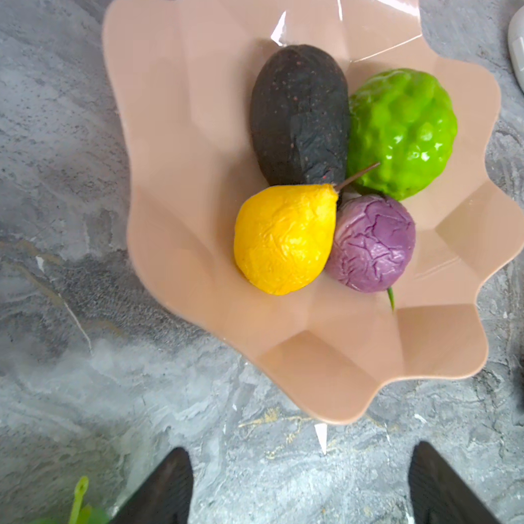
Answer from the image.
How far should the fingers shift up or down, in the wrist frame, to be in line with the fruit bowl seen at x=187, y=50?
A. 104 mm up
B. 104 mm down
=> A
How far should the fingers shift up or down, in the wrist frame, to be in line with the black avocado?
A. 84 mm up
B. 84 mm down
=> A
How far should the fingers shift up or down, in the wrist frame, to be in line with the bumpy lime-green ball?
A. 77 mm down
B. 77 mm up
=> B
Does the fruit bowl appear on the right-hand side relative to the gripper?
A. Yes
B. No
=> B
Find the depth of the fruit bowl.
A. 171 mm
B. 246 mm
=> A
